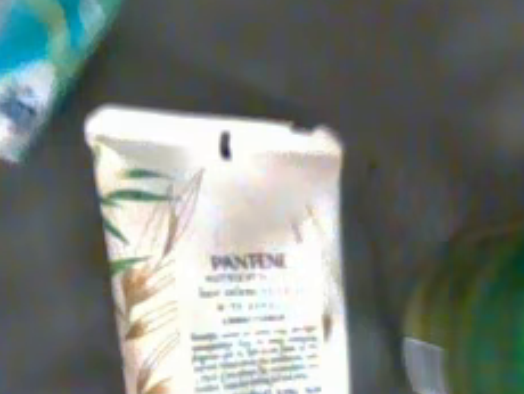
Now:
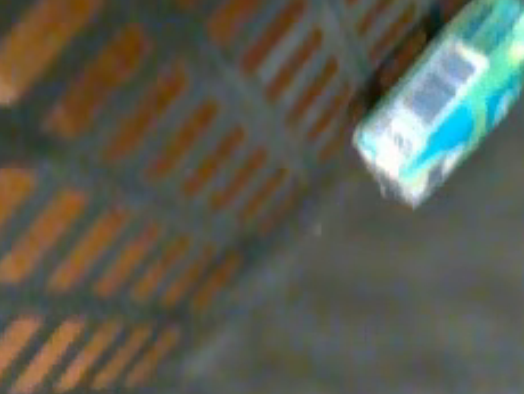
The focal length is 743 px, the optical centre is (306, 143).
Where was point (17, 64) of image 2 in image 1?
out of view
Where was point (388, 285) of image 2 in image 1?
out of view
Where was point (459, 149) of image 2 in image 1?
[40, 67]
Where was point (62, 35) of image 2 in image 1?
out of view
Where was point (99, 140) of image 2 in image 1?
out of view
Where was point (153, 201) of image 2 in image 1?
out of view
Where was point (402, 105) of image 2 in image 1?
out of view
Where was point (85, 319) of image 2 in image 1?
out of view
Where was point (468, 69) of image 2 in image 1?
out of view
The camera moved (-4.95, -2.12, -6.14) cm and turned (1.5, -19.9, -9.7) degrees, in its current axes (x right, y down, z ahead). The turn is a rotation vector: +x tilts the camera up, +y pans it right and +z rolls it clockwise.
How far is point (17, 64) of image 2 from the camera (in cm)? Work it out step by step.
Same point in image 1: out of view, so can't triangulate
Estimated depth: about 12.7 cm
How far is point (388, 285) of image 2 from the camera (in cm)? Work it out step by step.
Same point in image 1: out of view, so can't triangulate
Estimated depth: about 28.8 cm
